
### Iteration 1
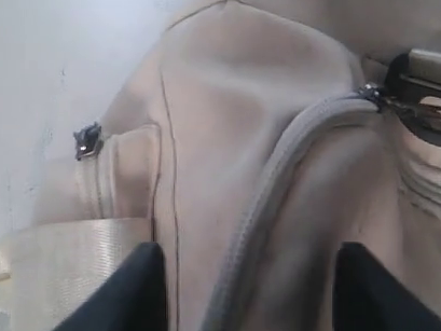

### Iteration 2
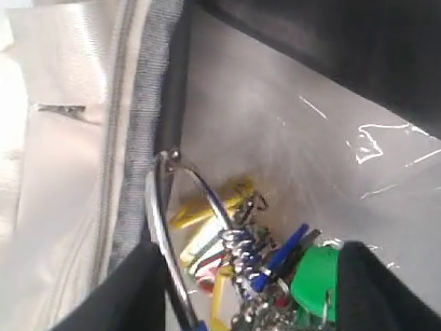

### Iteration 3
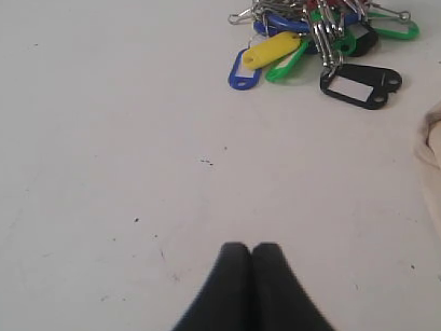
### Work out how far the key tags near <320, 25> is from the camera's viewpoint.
38.1cm

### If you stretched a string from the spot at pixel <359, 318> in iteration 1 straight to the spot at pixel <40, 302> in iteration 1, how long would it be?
13.3cm

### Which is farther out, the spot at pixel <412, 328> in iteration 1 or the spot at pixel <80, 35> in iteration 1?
The spot at pixel <80, 35> in iteration 1

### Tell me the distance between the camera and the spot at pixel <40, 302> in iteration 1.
19.3cm

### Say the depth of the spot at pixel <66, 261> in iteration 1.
18.3cm

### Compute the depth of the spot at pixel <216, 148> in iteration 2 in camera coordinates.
26.9cm

